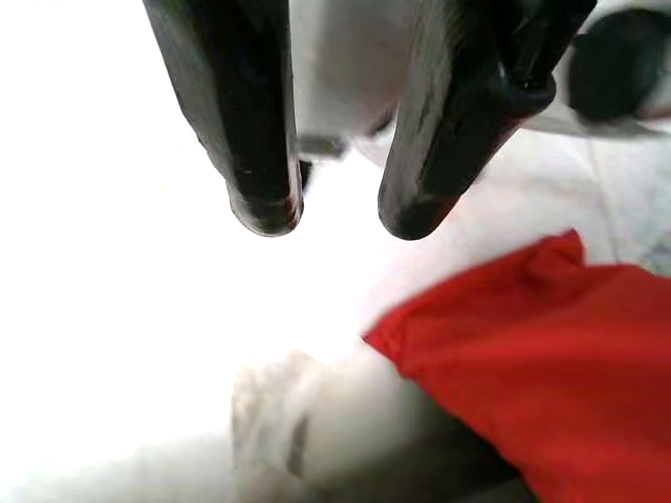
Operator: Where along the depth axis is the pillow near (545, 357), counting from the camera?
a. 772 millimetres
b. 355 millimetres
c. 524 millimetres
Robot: b
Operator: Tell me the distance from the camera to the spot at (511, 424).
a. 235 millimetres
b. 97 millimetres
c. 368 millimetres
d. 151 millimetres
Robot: c
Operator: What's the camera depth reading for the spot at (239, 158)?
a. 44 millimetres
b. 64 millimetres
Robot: b
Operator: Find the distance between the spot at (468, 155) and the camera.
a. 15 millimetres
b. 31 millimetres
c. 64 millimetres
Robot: c
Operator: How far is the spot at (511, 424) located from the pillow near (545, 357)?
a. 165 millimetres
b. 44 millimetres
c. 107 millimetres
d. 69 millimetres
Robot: d
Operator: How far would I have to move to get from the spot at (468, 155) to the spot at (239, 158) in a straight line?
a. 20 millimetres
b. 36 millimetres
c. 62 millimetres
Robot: b
